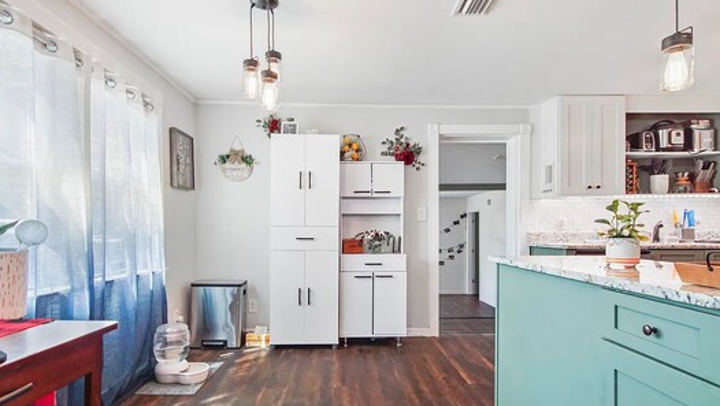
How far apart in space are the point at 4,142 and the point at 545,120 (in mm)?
4278

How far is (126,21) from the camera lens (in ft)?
8.04

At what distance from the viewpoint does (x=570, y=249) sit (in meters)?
3.63

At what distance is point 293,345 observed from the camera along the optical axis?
12.3 ft

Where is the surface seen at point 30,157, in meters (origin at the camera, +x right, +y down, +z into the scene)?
(-1.51, -0.21, 1.83)

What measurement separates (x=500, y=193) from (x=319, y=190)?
3548mm

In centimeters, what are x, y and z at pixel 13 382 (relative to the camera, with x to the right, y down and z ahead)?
(-81, 42, 92)

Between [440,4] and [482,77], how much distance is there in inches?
51.9

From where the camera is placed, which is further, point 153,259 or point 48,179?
point 153,259

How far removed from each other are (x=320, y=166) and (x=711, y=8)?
113 inches

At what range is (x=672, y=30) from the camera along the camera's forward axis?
254 cm

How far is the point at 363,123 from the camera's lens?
4.22 metres

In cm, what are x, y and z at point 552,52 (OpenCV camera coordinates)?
(138, -108, 293)

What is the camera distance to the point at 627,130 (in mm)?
4229

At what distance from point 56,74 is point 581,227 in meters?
4.53

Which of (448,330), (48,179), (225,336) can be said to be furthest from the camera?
(448,330)

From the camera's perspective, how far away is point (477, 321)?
4.89 meters

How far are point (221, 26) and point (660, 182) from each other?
167 inches

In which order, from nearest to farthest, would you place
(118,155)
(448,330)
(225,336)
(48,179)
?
(48,179) → (118,155) → (225,336) → (448,330)

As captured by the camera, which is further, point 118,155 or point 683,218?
point 683,218

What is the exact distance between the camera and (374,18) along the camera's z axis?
7.89 feet

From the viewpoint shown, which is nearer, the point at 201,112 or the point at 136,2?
the point at 136,2

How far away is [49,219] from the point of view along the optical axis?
6.38 ft
